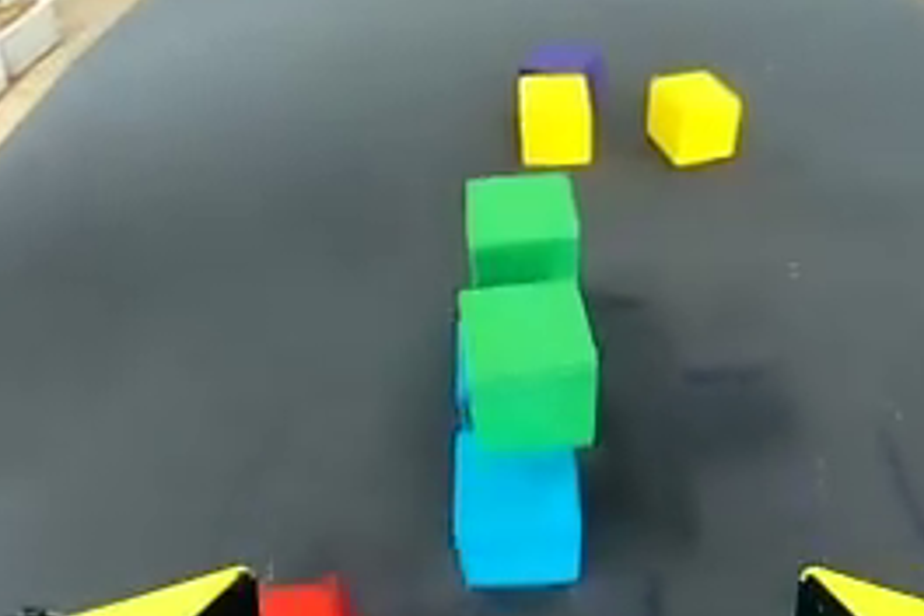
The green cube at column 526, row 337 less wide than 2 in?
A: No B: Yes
B
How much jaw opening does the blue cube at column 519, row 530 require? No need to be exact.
1 in
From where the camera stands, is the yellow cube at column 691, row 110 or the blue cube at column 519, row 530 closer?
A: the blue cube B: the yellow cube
A
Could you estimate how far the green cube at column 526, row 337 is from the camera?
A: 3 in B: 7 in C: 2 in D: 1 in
B
